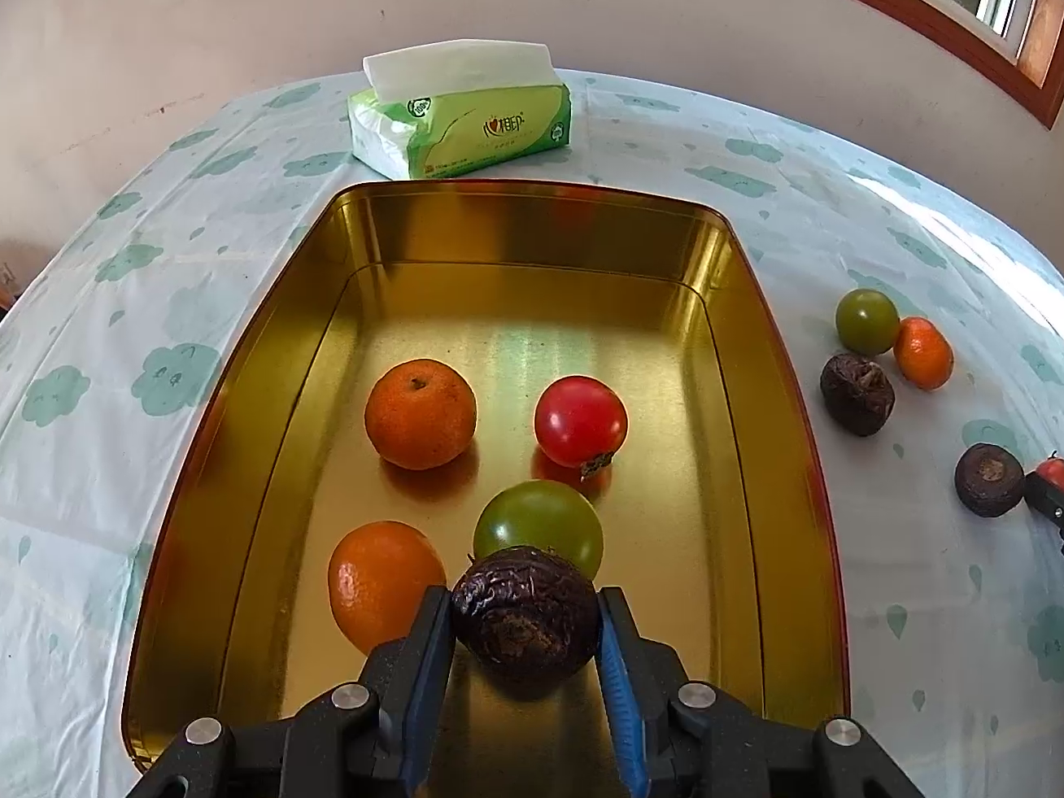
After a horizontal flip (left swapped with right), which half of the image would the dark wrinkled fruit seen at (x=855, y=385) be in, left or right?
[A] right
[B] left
[B]

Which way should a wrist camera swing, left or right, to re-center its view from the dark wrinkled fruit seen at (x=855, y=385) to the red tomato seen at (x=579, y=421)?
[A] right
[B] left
[B]

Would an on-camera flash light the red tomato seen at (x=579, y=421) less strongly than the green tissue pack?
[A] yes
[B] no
[B]

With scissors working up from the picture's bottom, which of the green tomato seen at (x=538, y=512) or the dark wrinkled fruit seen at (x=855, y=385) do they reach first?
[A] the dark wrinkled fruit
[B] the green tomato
[B]

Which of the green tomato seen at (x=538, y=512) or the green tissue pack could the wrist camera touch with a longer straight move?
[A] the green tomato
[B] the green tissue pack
[B]

